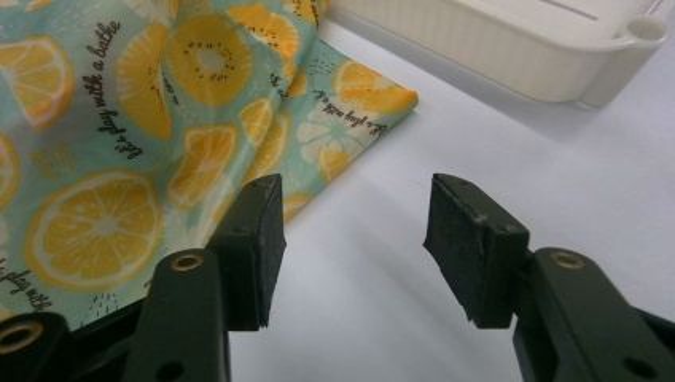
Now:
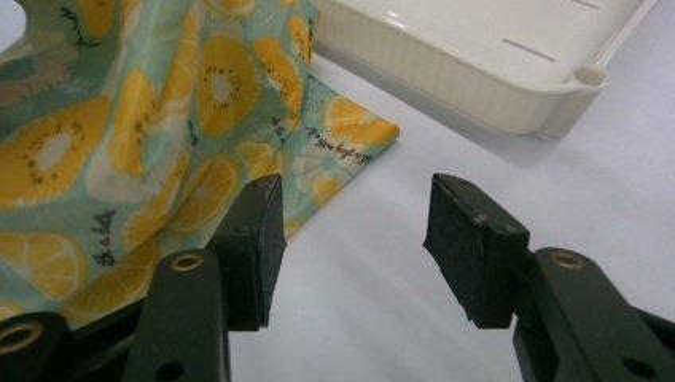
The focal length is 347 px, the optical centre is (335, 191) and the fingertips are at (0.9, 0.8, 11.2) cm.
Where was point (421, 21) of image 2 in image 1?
out of view
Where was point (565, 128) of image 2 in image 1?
[611, 94]
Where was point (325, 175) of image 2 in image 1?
[333, 146]
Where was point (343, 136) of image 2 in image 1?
[354, 101]
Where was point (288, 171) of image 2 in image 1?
[292, 138]
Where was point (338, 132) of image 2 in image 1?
[349, 97]
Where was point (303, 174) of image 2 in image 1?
[308, 142]
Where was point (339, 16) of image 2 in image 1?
out of view
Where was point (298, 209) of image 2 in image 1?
[303, 182]
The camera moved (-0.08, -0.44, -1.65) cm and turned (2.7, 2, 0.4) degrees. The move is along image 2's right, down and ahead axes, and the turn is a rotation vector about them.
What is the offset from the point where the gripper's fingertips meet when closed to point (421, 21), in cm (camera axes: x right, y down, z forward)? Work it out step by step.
In image 1: out of view, so can't triangulate
Depth ~ 24.6 cm
Right of the camera = (x - centre x) * depth / focal length = (421 - 335) * 24.6 / 347 = 6.1 cm
Down from the camera = (y - centre y) * depth / focal length = (21 - 191) * 24.6 / 347 = -12.1 cm
Offset = (right, down, depth) - fingertips = (6.1, -12.1, 24.6) - (0.9, 0.8, 11.2) = (5.2, -12.9, 13.4) cm
Between the fingers? no
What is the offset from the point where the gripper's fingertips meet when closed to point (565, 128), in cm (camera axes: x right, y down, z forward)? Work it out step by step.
In image 1: (611, 94)
Lens distortion: small
With the camera's turn undone = (611, 94) rotated by (-2.7, -2, -0.4) degrees = (588, 112)
Disparity in x = 588 - 565 = 23 px
Pixels from centre = 588 - 335 = 253 px
Depth = (focal length * move right - pixels from centre * move ahead) / disparity = (347 * (-0.08) - 253 * (-1.65)) / 23 = (-27.76 - (-417.45)) / 23 = 389.69 / 23 = 16.9 cm
Right of the camera = (x - centre x) * depth / focal length = (565 - 335) * 16.9 / 347 = 11.2 cm
Down from the camera = (y - centre y) * depth / focal length = (128 - 191) * 16.9 / 347 = -3.1 cm
Offset = (right, down, depth) - fingertips = (11.2, -3.1, 16.9) - (0.9, 0.8, 11.2) = (10.3, -3.9, 5.7) cm
Between the fingers? no
